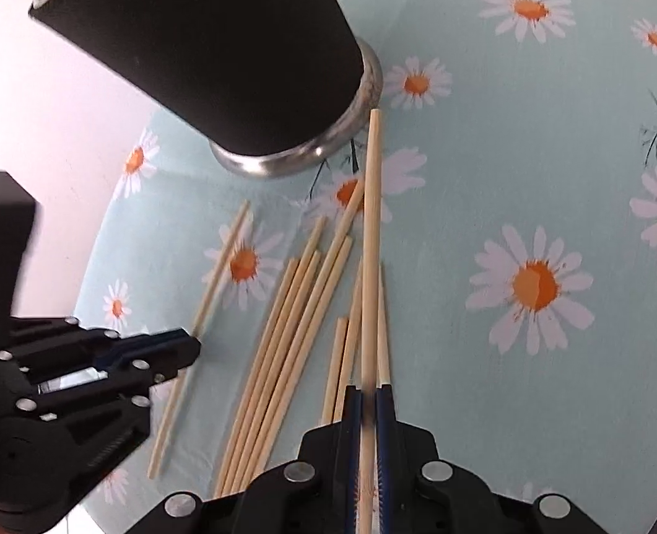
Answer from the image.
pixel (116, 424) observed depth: 5 inches
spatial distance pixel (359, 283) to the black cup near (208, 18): 5 inches
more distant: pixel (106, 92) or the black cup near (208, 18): pixel (106, 92)
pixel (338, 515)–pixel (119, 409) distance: 4 inches
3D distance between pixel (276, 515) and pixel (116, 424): 4 inches
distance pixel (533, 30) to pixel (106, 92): 56 inches
